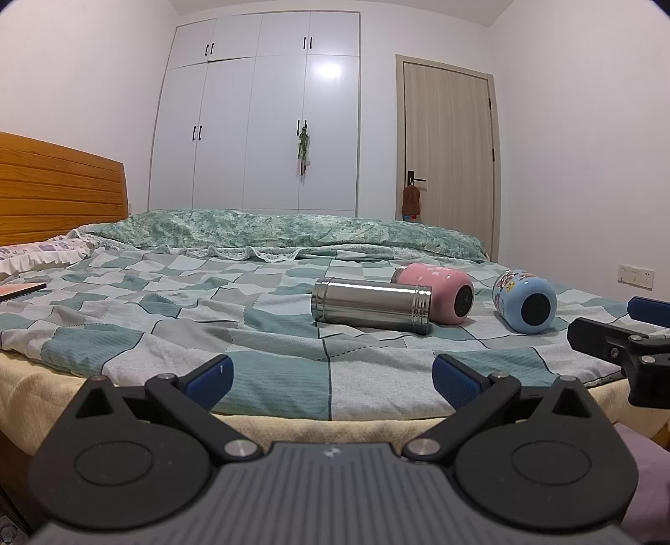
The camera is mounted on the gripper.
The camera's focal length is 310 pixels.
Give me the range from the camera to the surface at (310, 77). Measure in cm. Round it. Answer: 210cm.
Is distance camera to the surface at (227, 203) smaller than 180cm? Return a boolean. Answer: False
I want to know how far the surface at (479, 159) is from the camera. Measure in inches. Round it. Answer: 88in.
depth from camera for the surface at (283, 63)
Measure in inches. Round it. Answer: 81in.
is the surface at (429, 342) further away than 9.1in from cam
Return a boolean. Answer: True
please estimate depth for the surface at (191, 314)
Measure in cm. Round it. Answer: 39cm.
